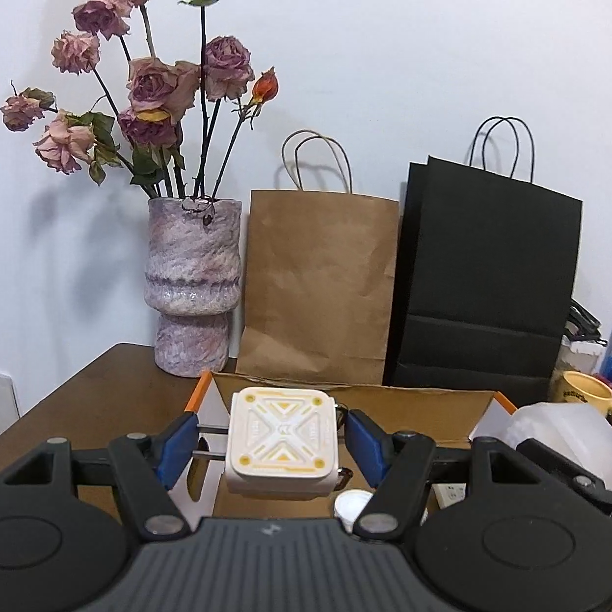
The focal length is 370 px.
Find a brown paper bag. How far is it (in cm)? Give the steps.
Pixel: (319, 280)
Edges: (247, 250), (394, 263)
Size in the image = √((394 - 247)² + (263 - 250)²) = 148 px
Physical size ≈ 20.5 cm
Depth = focal length · physical size / size in the image = 370 · 20.5 / 148 = 51.2 cm
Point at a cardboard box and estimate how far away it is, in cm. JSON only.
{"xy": [445, 415], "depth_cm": 37.5}
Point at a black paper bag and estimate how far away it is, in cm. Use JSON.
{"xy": [489, 244], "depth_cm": 39.7}
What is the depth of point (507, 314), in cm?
41.4
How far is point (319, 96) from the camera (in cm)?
46.3
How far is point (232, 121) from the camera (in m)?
0.490
